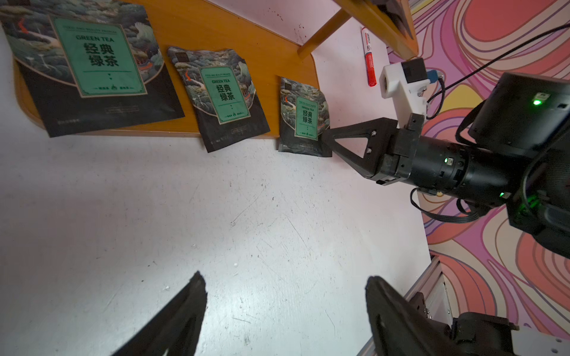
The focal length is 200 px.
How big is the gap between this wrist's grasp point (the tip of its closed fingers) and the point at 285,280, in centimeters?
14.0

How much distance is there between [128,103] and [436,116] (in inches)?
28.21

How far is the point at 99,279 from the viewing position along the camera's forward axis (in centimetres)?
12.8

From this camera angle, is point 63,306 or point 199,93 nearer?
point 63,306

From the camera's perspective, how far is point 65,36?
0.126 m

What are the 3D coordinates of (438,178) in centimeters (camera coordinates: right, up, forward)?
(16.7, -0.3, 21.8)

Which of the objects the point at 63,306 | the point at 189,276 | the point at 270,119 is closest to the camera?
the point at 63,306

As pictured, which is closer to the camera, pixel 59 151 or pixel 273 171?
pixel 59 151

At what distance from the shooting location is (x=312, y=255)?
0.255m

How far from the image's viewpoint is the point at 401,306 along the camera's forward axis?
0.072 meters

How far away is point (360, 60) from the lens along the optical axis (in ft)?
1.524

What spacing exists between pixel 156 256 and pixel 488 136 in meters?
0.316

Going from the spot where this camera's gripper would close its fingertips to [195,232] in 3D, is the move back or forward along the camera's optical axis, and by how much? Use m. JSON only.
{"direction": "forward", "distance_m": 0.075}

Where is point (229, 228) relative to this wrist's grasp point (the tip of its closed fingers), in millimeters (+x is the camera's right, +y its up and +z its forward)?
(-54, 2, 94)

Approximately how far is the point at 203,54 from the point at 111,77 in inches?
3.02

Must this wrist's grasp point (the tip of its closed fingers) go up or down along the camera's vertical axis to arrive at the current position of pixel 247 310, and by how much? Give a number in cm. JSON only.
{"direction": "down", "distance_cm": 6.9}

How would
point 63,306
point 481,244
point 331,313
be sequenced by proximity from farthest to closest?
point 481,244, point 331,313, point 63,306

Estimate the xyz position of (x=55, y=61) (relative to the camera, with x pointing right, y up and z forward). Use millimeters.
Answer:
(-142, 66, 122)

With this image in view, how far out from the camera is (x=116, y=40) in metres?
0.143

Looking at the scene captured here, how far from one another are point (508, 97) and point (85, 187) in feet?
1.142

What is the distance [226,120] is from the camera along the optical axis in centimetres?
19.0

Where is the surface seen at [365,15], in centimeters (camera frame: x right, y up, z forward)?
(5.3, 10.1, 13.4)

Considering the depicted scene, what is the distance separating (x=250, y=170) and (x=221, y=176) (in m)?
0.034

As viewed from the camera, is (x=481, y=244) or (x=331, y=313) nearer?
(x=331, y=313)

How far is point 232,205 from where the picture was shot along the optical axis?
196 millimetres

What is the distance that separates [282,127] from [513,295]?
69.1 cm

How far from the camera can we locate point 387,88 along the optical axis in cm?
25.6
